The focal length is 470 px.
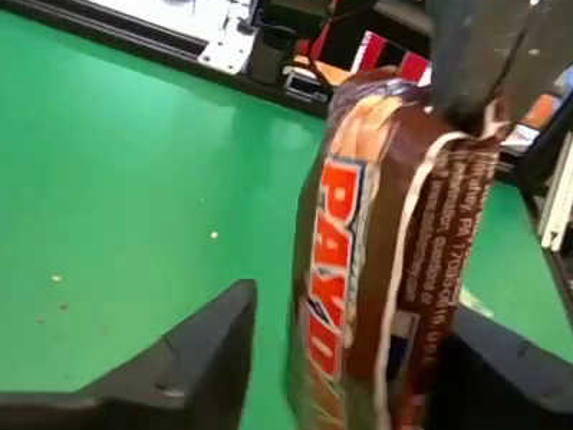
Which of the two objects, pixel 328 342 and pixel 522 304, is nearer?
pixel 328 342

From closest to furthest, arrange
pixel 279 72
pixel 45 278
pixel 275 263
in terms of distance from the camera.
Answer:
pixel 45 278 < pixel 275 263 < pixel 279 72

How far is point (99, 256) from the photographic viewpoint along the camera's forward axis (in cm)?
33.6

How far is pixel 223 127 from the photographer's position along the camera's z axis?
50.7cm

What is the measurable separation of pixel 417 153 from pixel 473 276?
0.421 m

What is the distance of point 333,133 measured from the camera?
8.4 cm

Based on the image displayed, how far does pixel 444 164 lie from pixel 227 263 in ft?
1.021

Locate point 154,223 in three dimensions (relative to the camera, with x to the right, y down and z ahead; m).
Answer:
(-0.108, 0.007, 0.375)

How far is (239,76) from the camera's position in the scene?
567mm

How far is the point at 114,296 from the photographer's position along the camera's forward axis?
315mm

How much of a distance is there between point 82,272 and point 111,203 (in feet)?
0.242

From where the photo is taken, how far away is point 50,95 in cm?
45.4

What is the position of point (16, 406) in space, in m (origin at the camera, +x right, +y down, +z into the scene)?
(-0.021, 0.015, 0.035)

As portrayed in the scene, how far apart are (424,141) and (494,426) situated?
0.042 metres

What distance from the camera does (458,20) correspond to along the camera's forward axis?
0.085 metres

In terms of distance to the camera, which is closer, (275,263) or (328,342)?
(328,342)

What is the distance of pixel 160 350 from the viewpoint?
69 millimetres

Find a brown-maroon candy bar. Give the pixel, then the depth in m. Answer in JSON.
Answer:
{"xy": [371, 245], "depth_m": 0.074}
